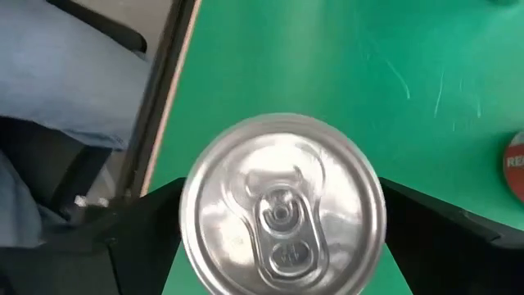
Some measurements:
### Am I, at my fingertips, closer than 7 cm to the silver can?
Yes

